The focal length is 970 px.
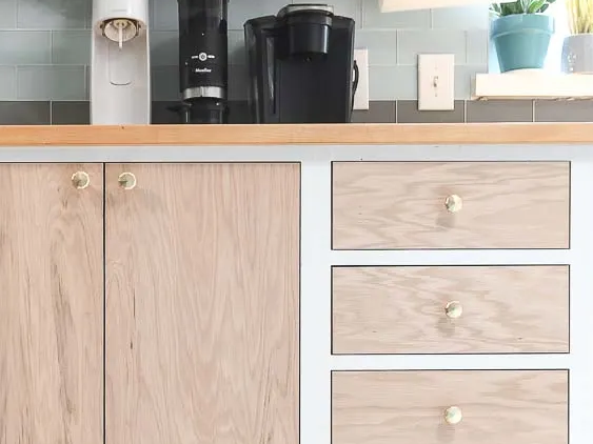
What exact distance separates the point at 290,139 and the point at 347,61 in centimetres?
38

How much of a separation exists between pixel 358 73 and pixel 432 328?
76 centimetres

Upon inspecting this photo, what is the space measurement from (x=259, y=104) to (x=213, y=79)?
11 centimetres

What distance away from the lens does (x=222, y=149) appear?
5.71ft

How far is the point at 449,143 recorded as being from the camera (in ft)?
5.75

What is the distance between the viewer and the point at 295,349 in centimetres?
173

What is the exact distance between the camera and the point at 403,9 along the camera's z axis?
7.39 ft

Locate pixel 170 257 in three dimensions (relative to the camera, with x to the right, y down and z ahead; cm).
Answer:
(-23, 6, 173)

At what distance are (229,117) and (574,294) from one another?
2.91 feet

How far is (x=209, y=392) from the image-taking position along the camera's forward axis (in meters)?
1.72

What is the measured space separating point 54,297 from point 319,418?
20.6 inches

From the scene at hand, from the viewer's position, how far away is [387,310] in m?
1.74

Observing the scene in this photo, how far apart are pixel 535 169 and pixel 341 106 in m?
0.44

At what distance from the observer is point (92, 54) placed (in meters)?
2.09

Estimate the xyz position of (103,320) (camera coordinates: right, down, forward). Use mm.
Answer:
(-345, 176, 1713)

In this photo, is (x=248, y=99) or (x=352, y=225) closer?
(x=352, y=225)

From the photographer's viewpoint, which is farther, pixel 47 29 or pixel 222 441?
pixel 47 29

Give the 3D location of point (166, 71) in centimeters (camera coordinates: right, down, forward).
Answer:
(-30, -35, 226)

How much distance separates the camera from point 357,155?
175 cm

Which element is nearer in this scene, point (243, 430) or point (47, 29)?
point (243, 430)

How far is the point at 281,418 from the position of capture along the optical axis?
1723 millimetres
